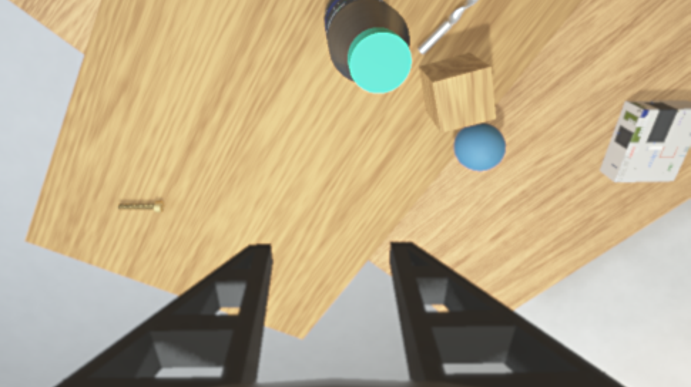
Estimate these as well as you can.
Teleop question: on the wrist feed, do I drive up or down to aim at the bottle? up
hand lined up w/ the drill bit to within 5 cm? No
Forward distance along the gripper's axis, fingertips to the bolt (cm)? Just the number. 23.7
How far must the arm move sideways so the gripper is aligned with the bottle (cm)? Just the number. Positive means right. 2.2
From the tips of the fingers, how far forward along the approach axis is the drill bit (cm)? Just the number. 24.9
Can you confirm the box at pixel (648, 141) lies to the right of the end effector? Yes
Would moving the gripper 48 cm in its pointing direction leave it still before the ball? No
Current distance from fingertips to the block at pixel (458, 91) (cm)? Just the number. 23.6
